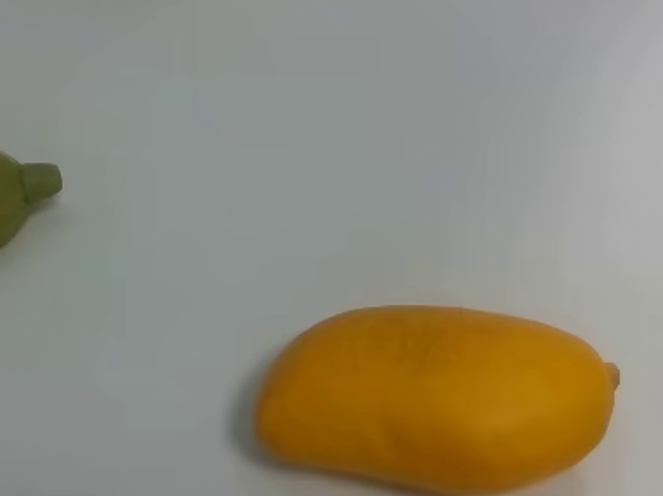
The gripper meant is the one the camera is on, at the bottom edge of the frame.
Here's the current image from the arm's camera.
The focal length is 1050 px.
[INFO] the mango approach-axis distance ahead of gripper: 18.9 cm
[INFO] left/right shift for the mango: 6.4 cm to the right
